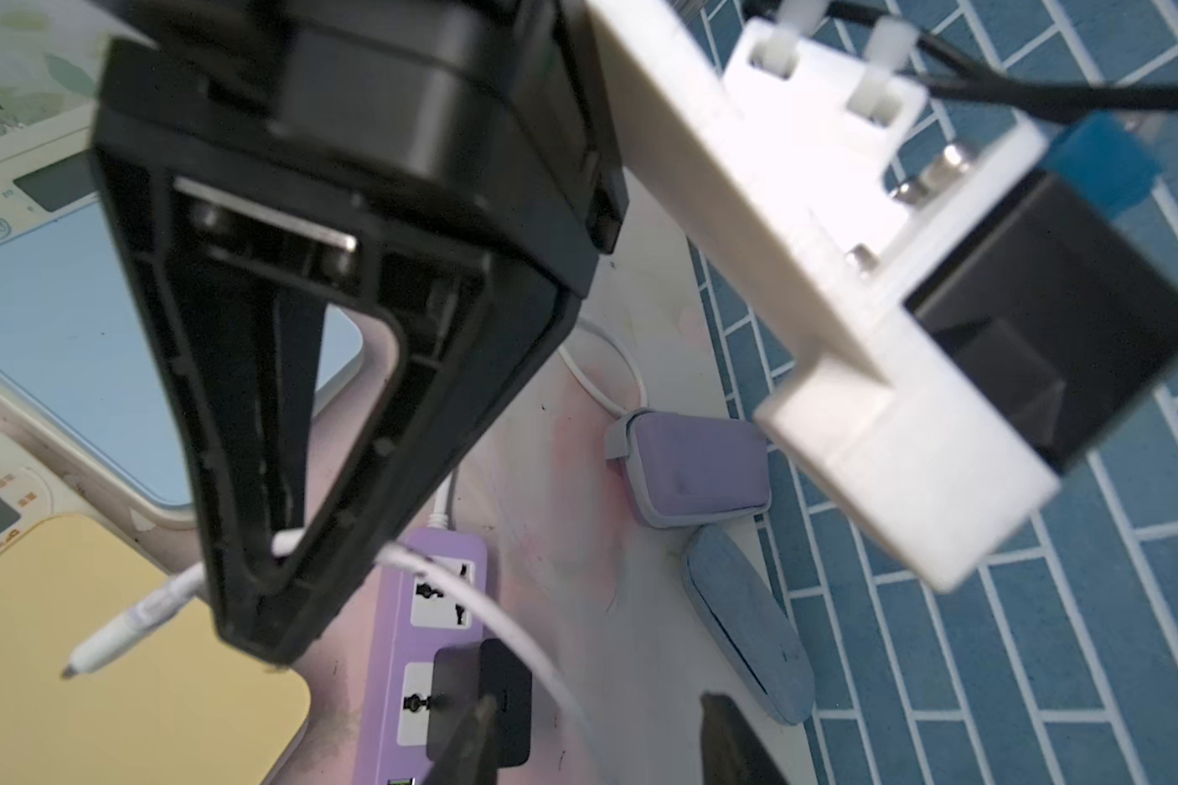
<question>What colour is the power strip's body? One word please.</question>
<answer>Purple</answer>
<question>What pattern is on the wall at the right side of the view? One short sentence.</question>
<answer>It has a brick-style tile pattern with pale lines between the tiles.</answer>
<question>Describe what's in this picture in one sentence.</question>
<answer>A black robot gripper with a white bracket holds a white cable over a cluttered table with kitchen-style scales, a power strip and a couple of small cases beside a tiled wall.</answer>
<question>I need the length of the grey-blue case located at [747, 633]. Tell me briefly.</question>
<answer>Along its longest axis, the grey-blue case located at [747, 633] measures 0.16 m.</answer>
